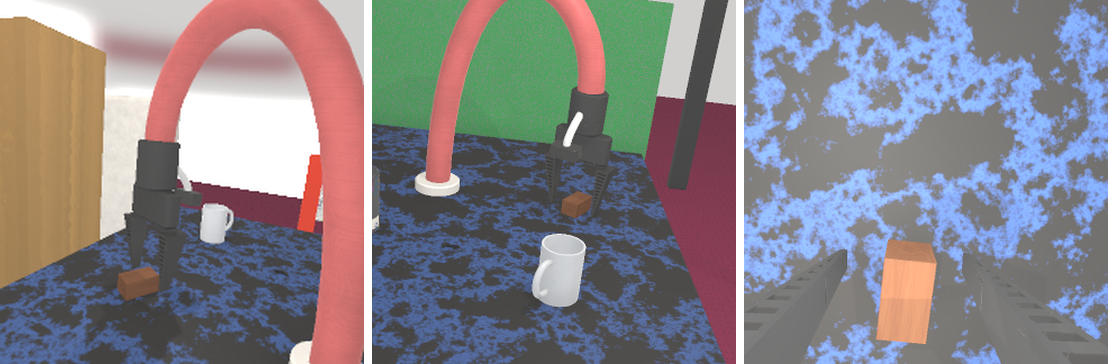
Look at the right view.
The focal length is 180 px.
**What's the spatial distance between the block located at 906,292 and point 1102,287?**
17.1 centimeters.

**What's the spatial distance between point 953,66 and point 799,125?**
12.4 centimeters.

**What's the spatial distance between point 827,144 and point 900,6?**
11.2 centimeters.

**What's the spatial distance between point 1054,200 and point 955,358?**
16.1 centimeters.

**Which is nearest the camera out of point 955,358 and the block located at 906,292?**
The block located at 906,292.

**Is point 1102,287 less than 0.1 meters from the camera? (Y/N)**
N.

